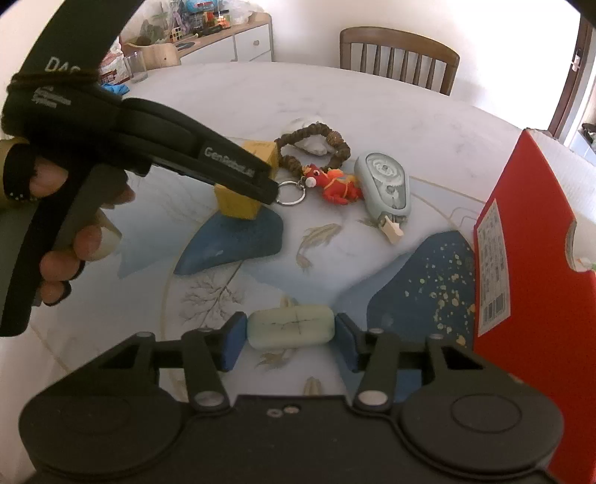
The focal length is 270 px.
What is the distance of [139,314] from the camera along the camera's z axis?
17.6 centimetres

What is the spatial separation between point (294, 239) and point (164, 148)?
0.133 m

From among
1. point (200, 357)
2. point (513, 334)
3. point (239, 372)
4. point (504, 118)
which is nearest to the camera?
point (200, 357)

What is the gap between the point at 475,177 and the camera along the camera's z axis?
254mm

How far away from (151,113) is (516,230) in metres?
0.202

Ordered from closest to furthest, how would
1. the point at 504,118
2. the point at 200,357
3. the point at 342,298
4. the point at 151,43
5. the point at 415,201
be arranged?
the point at 200,357
the point at 342,298
the point at 415,201
the point at 151,43
the point at 504,118

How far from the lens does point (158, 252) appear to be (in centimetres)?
20.7

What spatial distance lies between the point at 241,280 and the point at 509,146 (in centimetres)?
42.4

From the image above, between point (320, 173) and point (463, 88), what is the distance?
1087mm

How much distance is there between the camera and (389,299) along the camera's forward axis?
0.179 metres

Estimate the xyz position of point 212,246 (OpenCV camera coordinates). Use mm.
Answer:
(-62, -5, 209)

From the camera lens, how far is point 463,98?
855 millimetres

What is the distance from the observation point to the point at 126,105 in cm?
7.7

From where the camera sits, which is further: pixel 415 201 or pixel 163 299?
pixel 415 201

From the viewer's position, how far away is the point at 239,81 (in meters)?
0.420

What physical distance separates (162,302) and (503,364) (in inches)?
8.74

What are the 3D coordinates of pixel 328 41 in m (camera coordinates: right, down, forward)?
(0.151, -0.879, 0.895)

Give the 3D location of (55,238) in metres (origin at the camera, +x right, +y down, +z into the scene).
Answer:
(-0.100, -0.006, 0.084)

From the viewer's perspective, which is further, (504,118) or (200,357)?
(504,118)

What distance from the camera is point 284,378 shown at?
15.1 cm

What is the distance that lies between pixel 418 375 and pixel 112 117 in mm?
190

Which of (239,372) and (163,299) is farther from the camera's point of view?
(163,299)

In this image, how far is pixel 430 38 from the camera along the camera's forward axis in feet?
2.350
